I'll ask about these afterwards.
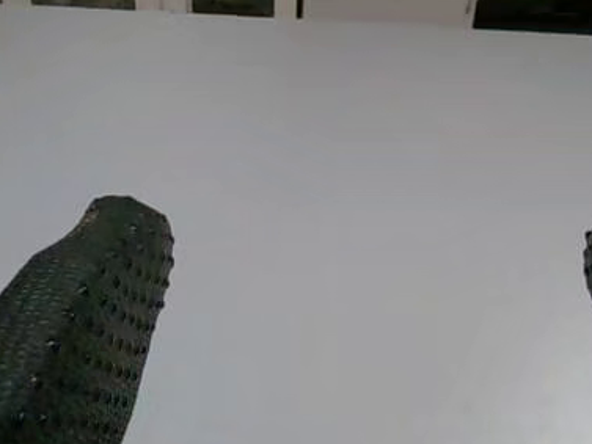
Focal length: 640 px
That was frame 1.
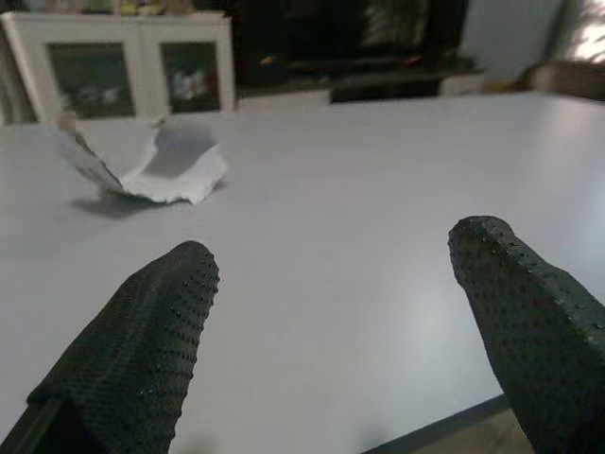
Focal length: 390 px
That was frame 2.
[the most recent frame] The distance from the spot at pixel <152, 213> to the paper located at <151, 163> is 116 mm.
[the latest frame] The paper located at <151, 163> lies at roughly 439 mm from the camera.
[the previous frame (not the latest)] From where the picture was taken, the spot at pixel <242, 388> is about 234 mm away.
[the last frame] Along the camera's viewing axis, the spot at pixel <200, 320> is 93 mm out.
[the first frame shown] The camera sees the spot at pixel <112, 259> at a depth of 80 mm.
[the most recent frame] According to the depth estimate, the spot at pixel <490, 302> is 83 mm from the camera.
